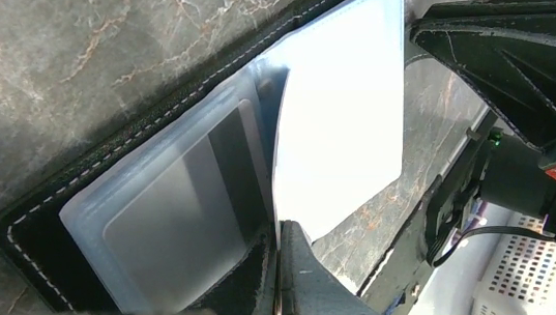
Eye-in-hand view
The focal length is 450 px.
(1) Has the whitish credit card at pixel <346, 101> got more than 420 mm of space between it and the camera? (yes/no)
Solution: No.
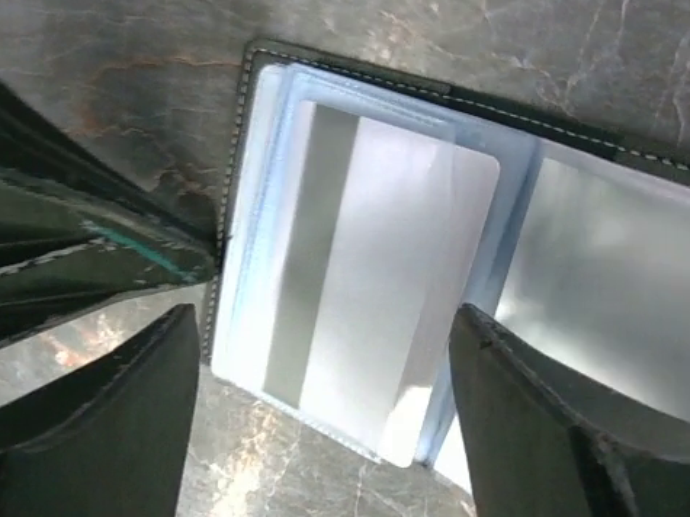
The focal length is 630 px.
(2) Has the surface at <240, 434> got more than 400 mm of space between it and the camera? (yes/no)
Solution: No.
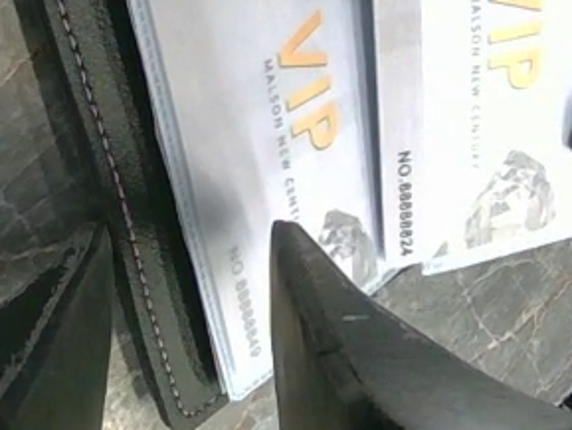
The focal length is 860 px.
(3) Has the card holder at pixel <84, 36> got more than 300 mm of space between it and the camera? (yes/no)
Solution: No.
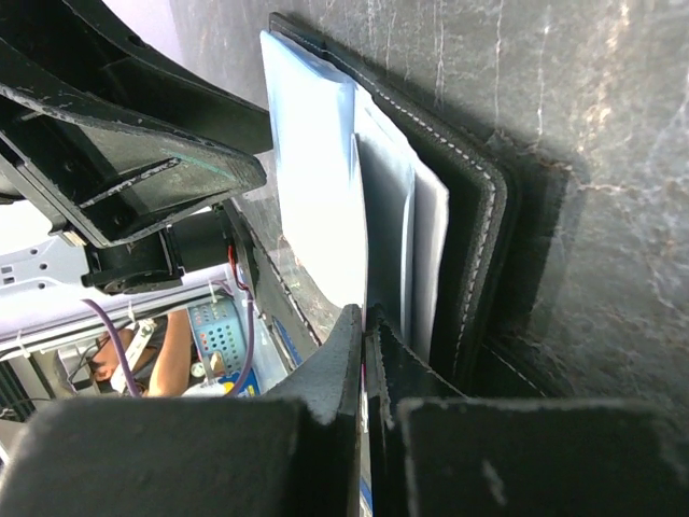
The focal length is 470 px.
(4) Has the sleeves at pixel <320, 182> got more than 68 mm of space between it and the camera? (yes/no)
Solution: Yes.
